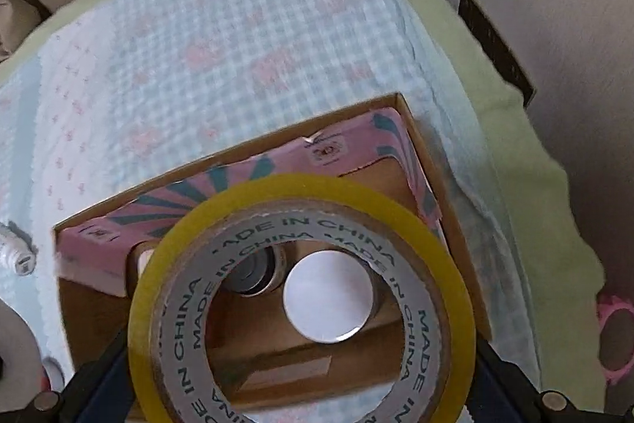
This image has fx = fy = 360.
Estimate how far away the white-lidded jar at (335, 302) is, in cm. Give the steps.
Actual span ~ 6.8 cm
Opposite edges: (298, 262), (360, 329)
Span in pixels = sqrt((360 - 298)**2 + (329 - 262)**2) = 91 px
Depth = focal length * actual span / span in pixels = 360 * 6.8 / 91 = 26.9 cm
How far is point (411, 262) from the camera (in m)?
0.095
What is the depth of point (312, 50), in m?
0.348
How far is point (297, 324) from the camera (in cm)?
25.9
